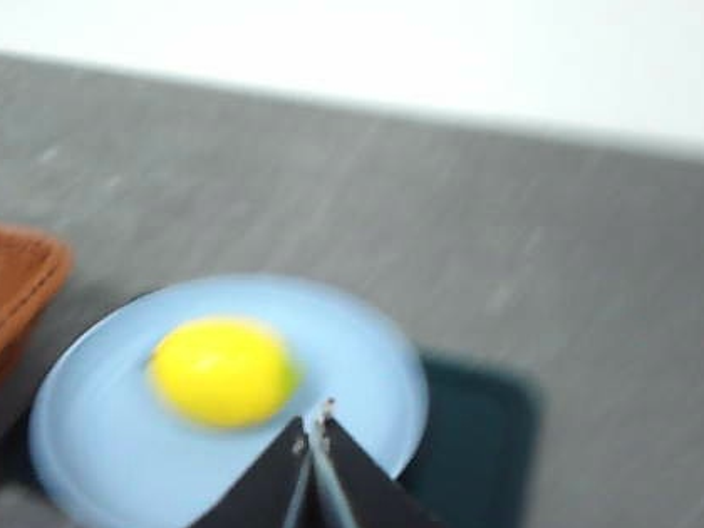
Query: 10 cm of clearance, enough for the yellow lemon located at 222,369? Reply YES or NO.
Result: YES.
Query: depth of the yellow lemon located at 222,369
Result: About 37.1 cm.
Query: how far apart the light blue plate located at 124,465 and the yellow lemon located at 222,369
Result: About 6.9 cm.
